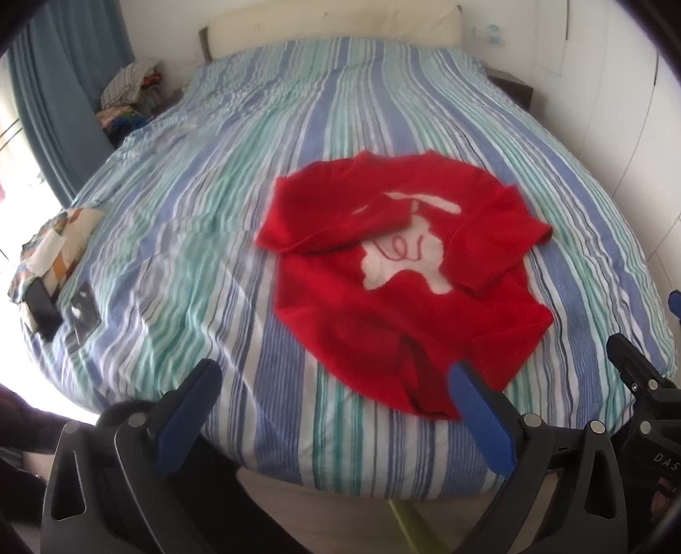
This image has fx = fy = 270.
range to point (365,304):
30.0 cm
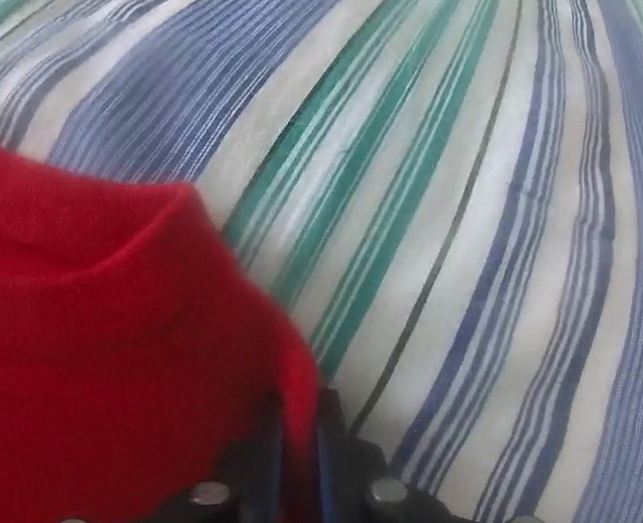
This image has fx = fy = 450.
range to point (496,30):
19.3 cm
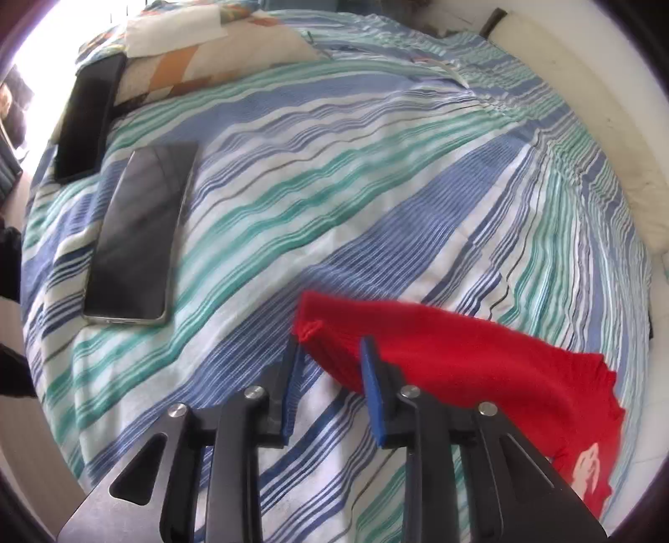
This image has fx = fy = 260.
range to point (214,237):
14.3 cm
